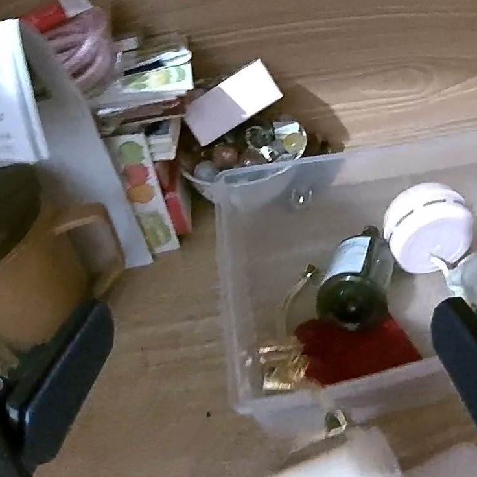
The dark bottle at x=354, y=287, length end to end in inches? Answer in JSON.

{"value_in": 2.3}

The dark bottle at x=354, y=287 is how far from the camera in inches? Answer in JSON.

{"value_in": 8.2}

